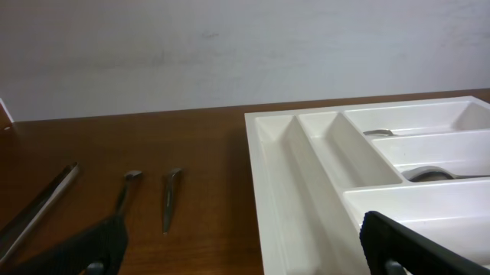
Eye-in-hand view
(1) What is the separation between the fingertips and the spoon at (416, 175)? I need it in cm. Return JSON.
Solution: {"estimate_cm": 36.2}
